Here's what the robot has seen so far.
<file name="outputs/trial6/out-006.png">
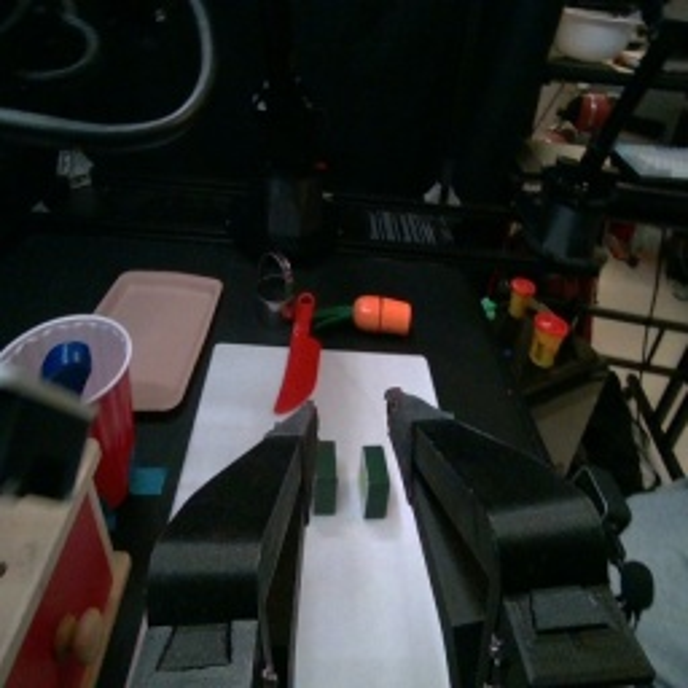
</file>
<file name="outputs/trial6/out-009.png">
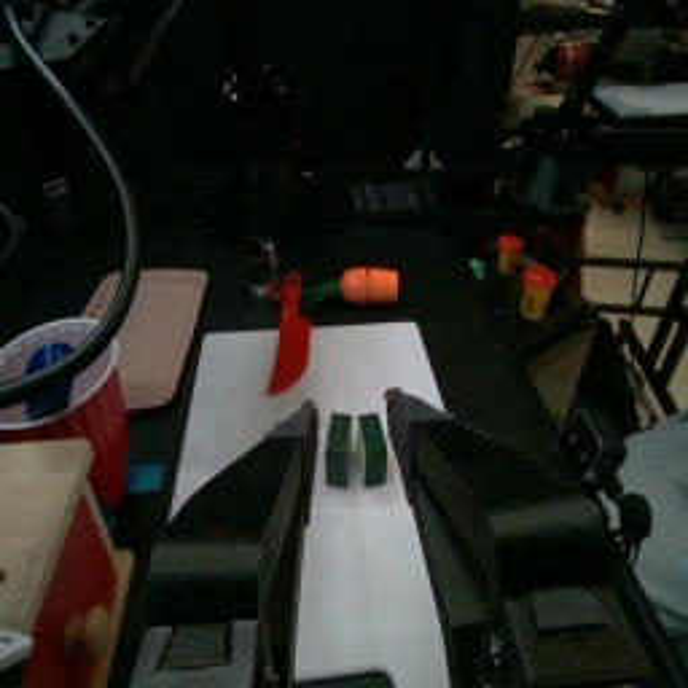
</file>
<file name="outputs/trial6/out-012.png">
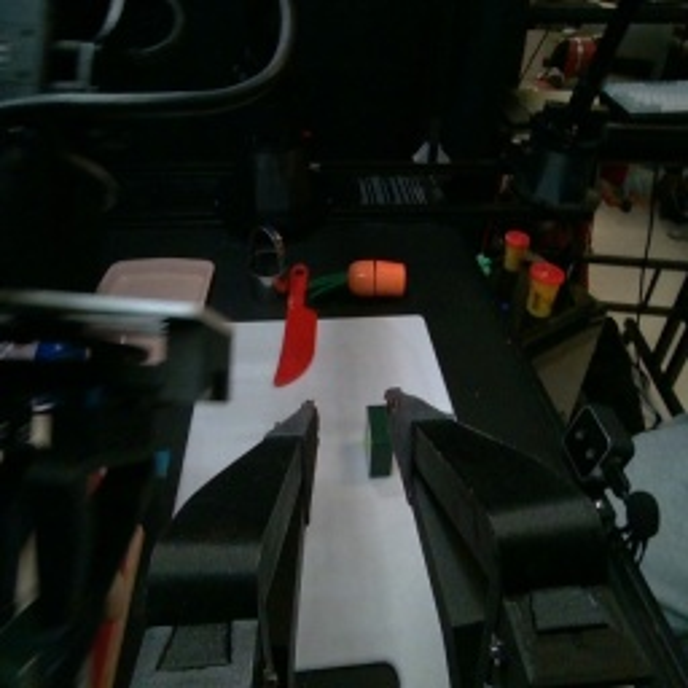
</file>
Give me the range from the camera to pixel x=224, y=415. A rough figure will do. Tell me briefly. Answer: Maybe 43 centimeters.
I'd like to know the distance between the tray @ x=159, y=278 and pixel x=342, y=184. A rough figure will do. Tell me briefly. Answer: Roughly 39 centimeters in a straight line.
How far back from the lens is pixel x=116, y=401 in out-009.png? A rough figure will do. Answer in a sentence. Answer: That's 34 centimeters.
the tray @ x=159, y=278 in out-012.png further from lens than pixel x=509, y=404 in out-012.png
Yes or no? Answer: Yes
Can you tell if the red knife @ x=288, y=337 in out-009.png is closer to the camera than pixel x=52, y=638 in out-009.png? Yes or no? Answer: No
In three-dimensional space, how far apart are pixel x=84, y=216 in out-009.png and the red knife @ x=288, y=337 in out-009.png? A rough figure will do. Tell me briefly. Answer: roughly 46 centimeters
